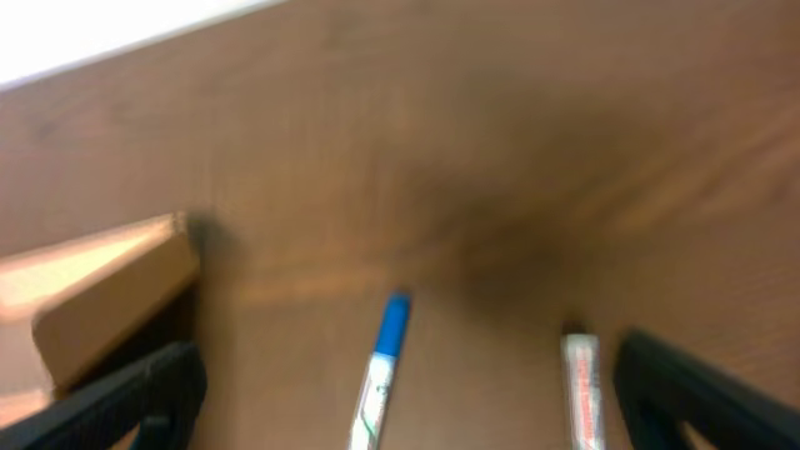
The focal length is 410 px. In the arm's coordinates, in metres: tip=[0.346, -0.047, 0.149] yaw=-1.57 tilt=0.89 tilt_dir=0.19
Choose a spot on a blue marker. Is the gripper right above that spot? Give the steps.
Blue marker: pixel (365, 431)
Spot straight below the gripper: (458, 398)
Gap right in the picture ≈ -0.054 m
Gap up in the picture ≈ -0.018 m
Picture right, in the arm's axes = (cos(yaw), sin(yaw)) = (cos(-1.57), sin(-1.57)) = (0.001, -1.000)
Picture up, in the arm's axes = (-sin(yaw), cos(yaw)) = (1.000, 0.001)
Move = gap right × picture right + gap up × picture up = -0.054 × (0.001, -1.000) + (-0.018) × (1.000, 0.001) = (-0.018, 0.054) m
Target = tip + move = (0.346, -0.047) + (-0.018, 0.054) = (0.328, 0.007) m
Distance to move = √((-0.018)² + 0.054²) = 0.057 m
Lined up (within 0.02 m)? 0.057 ≥ 0.02, so no
